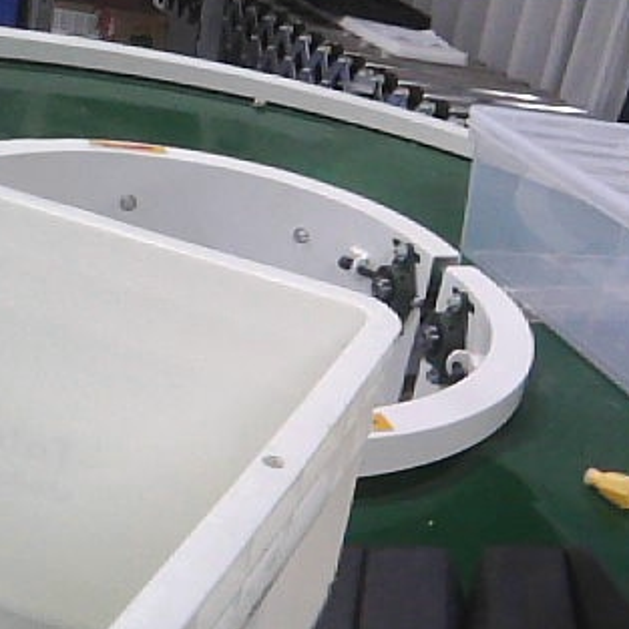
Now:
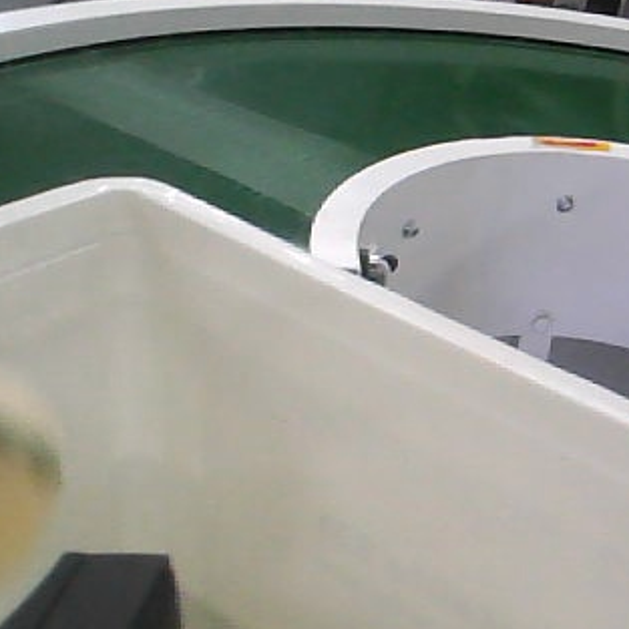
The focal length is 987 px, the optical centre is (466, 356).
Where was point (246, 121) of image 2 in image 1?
out of view
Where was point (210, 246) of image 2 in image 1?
out of view
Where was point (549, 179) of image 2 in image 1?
[109, 179]
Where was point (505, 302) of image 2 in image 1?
hidden
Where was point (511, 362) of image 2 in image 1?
[11, 194]
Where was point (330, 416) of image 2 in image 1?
out of view
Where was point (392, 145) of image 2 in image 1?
out of view
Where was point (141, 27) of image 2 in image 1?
out of view
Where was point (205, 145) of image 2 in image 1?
out of view
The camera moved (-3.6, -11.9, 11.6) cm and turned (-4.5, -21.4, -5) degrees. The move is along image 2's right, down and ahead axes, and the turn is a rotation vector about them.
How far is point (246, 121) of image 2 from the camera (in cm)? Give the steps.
Match in image 1: out of view, so can't triangulate
Estimated depth ~ 109.6 cm
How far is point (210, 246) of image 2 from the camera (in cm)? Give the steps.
Match in image 1: out of view, so can't triangulate
Estimated depth ~ 41.3 cm
